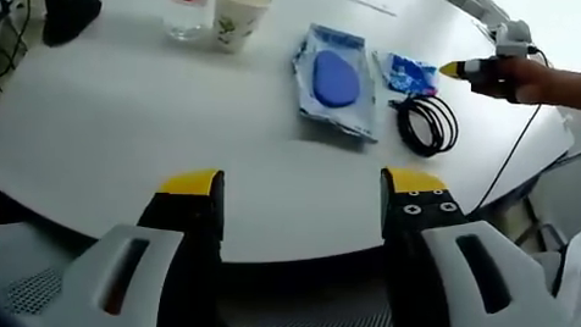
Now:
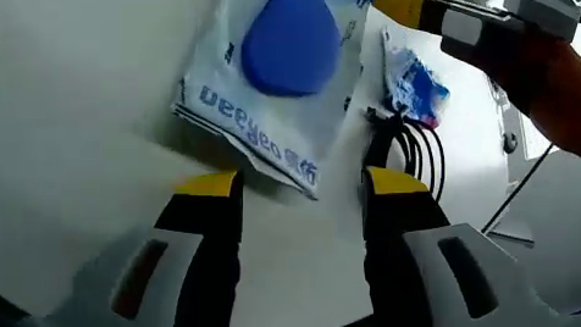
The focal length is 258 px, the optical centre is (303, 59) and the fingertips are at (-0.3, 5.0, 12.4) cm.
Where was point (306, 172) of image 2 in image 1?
[367, 133]
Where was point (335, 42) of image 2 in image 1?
[354, 74]
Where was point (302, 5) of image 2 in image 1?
[330, 64]
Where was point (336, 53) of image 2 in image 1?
[357, 78]
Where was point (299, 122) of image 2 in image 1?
[355, 114]
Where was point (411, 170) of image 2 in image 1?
[434, 126]
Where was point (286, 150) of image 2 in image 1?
[354, 125]
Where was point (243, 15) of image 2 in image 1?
[307, 79]
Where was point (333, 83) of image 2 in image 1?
[362, 93]
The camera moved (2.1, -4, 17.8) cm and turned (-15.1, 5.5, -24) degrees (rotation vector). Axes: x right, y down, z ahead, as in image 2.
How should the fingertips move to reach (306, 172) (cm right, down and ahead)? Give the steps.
In image 1: (367, 133)
Lens distortion: small
Corrected for the turn = (367, 133) rotated by (15.1, -5.5, 24) degrees = (320, 78)
Shift in y = 78 − 172 = -94 px
Pixels from centre = 78 − 59 = 19 px
Depth = (focal length × move down − pixels from centre × move ahead) ÷ shift = (258 × (-4) − 19 × 17.8) ÷ (-94) = (-1032 − 338.2) ÷ (-94) = -1370.2 ÷ (-94) = 14.6 cm
Right of the camera ≈ 0.2 cm
Down from the camera ≈ 6.9 cm
Offset = (right, down, depth) − fingertips = (0.2, 6.9, 14.6) − (-0.3, 5.0, 12.4) = (0.5, 1.9, 2.2) cm
Would closing now pinch that exact spot? no
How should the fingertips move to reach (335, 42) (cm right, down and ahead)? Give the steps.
In image 1: (354, 74)
Lens distortion: too large to triangulate
Depth ≈ 22.0 cm
Right of the camera = (x − centre x) × depth ÷ focal length = (335 − 303) × 22.0 ÷ 258 = 2.7 cm
Down from the camera = (y − centre y) × depth ÷ focal length = (42 − 59) × 22.0 ÷ 258 = -1.4 cm
Offset = (right, down, depth) − fingertips = (2.7, -1.4, 22.0) − (-0.3, 5.0, 12.4) = (3.0, -6.4, 9.6) cm
Would closing now pinch that exact spot? no
